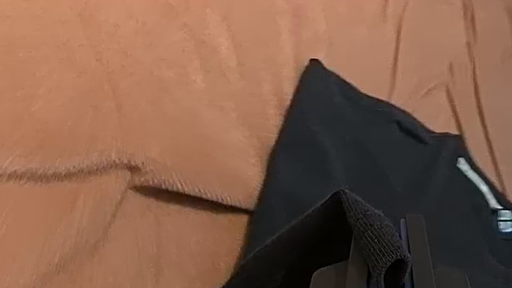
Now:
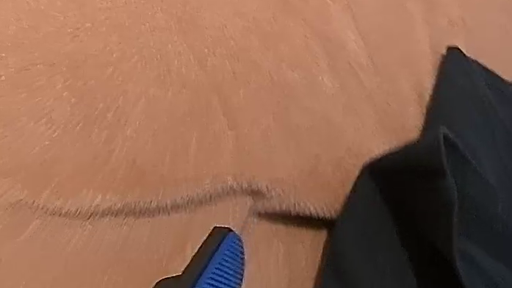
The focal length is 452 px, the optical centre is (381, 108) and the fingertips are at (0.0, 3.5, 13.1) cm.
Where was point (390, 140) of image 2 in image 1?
[249, 135]
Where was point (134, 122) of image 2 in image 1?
[39, 100]
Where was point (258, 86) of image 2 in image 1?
[140, 78]
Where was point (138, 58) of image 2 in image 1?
[46, 45]
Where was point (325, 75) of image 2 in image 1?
[197, 74]
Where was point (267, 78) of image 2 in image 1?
[147, 71]
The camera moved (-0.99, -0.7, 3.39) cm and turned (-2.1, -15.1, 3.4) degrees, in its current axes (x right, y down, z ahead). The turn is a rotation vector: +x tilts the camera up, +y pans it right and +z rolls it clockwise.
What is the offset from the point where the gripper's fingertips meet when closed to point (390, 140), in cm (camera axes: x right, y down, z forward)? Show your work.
Match in image 1: (249, 135)
Lens distortion: small
With the camera's turn undone = (249, 135) rotated by (2.1, 15.1, -3.4) degrees = (373, 122)
Disparity in y = 122 − 140 = -18 px
Pixels from centre = 122 − 108 = 14 px
Depth = (focal length × move down − pixels from centre × move ahead) / disparity = (452 × (-0.7) − 14 × 3.39) / (-18) = (-316.4 − 47.46) / (-18) = -363.86 / (-18) = 20.2 cm
Right of the camera = (x − centre x) × depth / focal length = (390 − 381) × 20.2 / 452 = 0.4 cm
Down from the camera = (y − centre y) × depth / focal length = (140 − 108) × 20.2 / 452 = 1.4 cm
Offset = (right, down, depth) − fingertips = (0.4, 1.4, 20.2) − (0.0, 3.5, 13.1) = (0.4, -2.1, 7.1) cm
Is that point where the fingertips would close? no
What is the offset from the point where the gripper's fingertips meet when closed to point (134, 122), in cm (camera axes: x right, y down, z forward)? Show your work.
Match in image 1: (39, 100)
Lens distortion: too large to triangulate
Estimated depth ≈ 14.3 cm
Right of the camera ≈ -8.7 cm
Down from the camera ≈ 0.5 cm
Offset = (right, down, depth) − fingertips = (-8.7, 0.5, 14.3) − (0.0, 3.5, 13.1) = (-8.7, -3.0, 1.2) cm
Is that point where the fingertips would close? no
